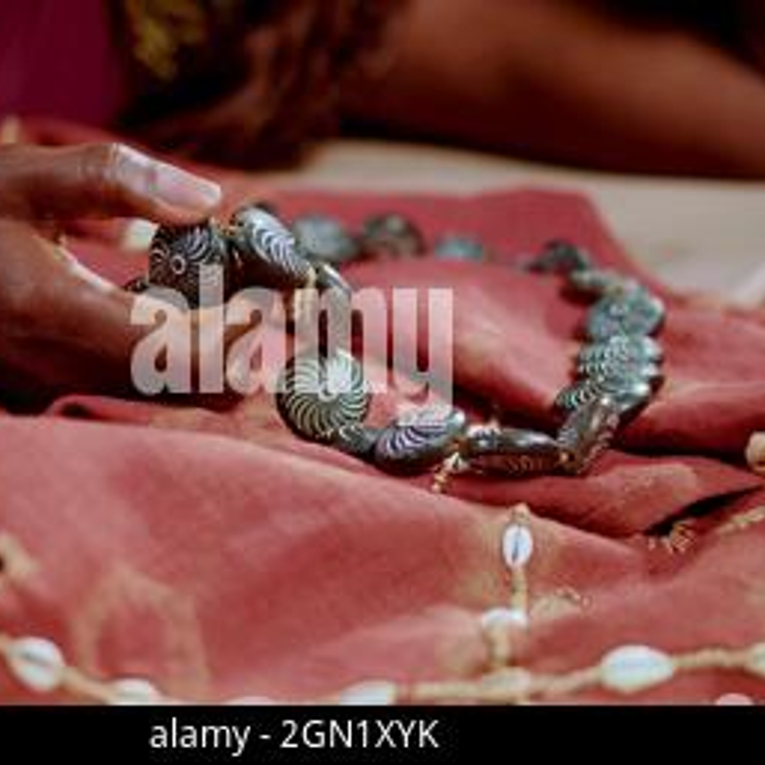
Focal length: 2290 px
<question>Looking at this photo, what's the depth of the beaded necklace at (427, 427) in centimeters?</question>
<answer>75.1 centimetres</answer>
